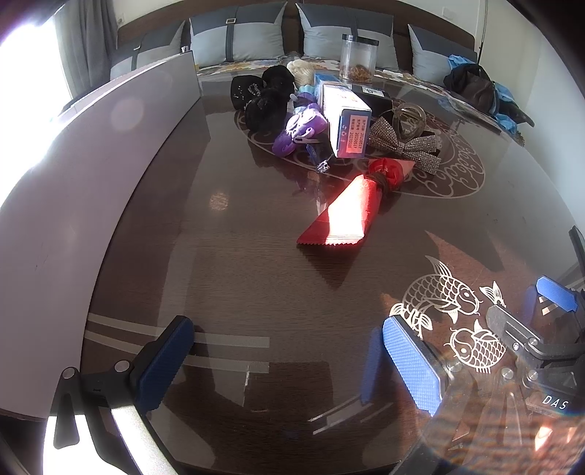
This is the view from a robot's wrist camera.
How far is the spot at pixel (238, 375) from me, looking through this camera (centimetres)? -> 10.2 cm
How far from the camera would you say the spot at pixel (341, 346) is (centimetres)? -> 10.9 cm
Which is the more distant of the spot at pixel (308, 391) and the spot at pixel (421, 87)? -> the spot at pixel (421, 87)
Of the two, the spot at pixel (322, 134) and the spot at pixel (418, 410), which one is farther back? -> the spot at pixel (322, 134)
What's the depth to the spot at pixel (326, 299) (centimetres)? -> 12.4 cm
